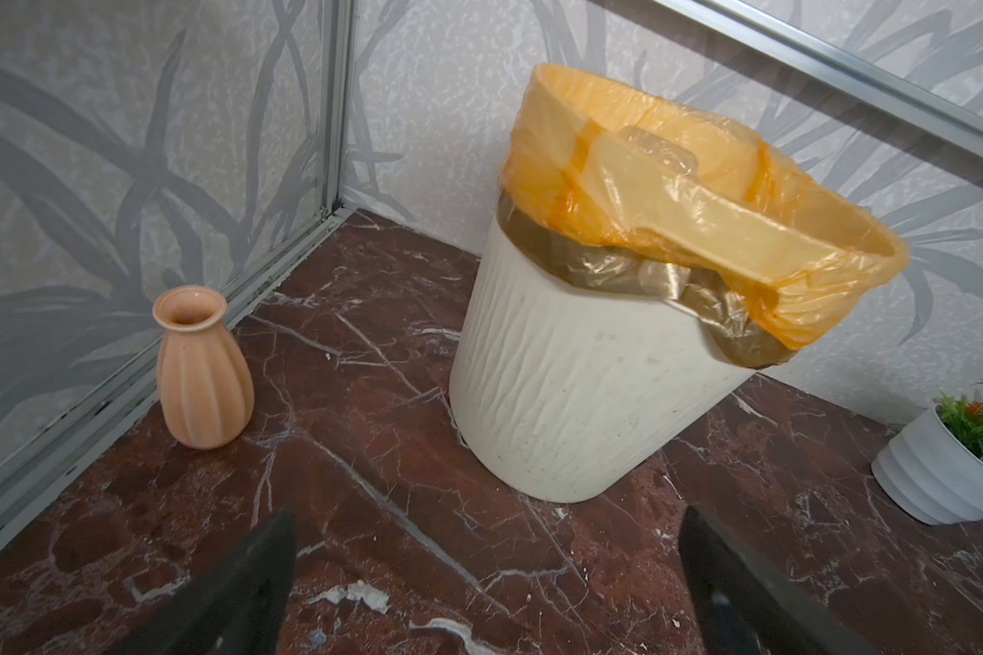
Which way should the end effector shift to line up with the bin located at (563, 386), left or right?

Right

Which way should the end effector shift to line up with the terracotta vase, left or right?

Left

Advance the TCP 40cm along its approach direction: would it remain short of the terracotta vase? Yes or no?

No

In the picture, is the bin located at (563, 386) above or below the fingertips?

Above

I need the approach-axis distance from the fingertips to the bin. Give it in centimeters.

About 16.1cm

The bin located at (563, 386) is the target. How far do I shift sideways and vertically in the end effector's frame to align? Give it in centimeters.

Right: 5.8cm; down: 8.0cm

